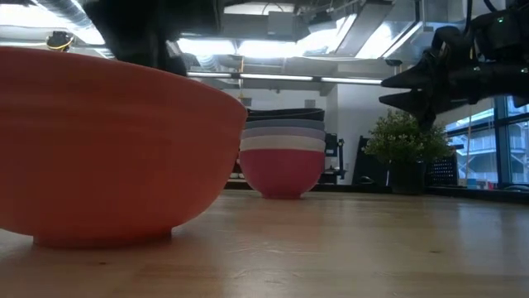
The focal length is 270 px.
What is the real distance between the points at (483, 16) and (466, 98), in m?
0.13
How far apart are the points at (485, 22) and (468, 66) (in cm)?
7.8
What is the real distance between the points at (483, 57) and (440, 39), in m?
0.14
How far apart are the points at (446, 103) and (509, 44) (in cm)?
11.6
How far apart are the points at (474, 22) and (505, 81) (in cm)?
11.4
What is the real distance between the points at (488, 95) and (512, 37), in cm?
9.0
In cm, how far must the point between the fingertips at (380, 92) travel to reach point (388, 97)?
2.2
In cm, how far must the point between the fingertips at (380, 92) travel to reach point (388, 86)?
2.4
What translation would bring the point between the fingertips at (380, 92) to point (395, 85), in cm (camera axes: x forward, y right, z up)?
-2.9, 1.2, 0.5
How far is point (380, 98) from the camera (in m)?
0.48
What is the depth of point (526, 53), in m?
0.41
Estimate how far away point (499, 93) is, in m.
0.42
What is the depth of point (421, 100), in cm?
47.4
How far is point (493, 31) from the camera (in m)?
0.42
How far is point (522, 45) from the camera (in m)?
0.41
